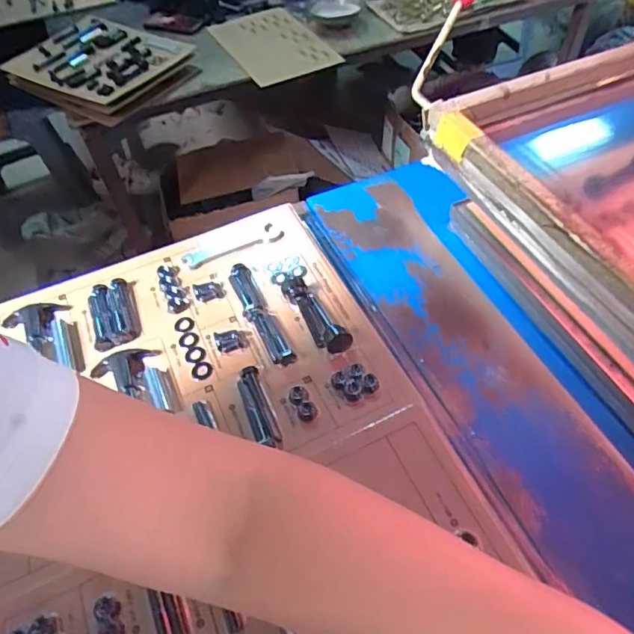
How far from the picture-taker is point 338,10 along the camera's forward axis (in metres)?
1.490

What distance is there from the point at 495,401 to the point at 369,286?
0.184 meters

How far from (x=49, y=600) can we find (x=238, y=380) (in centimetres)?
22.3

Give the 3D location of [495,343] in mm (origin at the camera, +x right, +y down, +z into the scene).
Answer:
(188, 28, 548)

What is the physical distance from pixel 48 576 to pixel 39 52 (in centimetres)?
147.7

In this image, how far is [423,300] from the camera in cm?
59.0

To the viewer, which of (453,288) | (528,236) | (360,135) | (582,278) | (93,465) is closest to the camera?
(93,465)

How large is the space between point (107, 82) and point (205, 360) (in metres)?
1.044

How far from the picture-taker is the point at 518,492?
0.445 metres

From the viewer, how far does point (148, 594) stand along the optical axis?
392 millimetres

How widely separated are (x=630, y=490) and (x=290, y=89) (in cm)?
226.8

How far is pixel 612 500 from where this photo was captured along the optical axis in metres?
0.441

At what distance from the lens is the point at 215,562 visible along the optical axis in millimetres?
249

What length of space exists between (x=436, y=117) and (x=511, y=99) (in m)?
0.091

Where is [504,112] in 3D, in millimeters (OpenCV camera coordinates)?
(209, -228, 580)

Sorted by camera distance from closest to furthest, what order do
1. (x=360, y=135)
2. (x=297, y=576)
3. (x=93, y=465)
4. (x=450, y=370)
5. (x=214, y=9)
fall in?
(x=93, y=465), (x=297, y=576), (x=450, y=370), (x=214, y=9), (x=360, y=135)

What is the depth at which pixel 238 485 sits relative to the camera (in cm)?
25.9

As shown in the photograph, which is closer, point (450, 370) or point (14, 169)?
point (450, 370)

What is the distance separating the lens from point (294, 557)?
253 mm

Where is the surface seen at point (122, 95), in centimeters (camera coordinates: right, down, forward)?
(-47.1, -53.6, 125.7)

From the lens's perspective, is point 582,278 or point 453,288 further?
point 453,288

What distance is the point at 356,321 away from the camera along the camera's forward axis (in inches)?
20.98

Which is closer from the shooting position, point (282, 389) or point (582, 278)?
point (582, 278)
